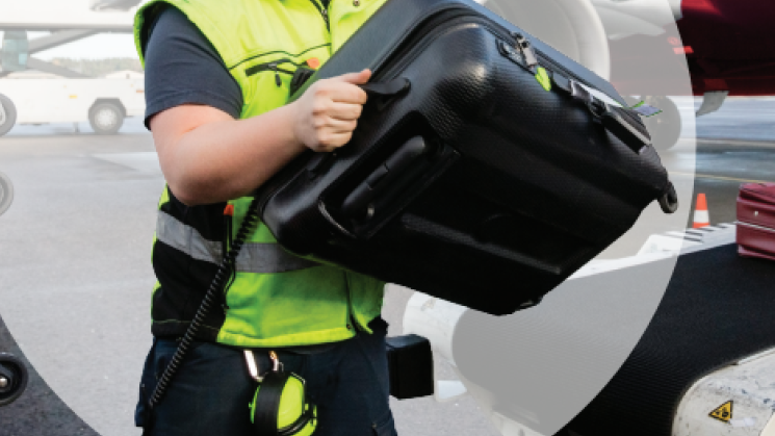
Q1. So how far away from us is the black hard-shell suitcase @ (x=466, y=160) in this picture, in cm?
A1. 211.8

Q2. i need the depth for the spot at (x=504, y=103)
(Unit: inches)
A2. 81.6

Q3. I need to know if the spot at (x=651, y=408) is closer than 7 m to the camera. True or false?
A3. True.

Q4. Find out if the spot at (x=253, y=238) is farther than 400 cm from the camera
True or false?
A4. False.

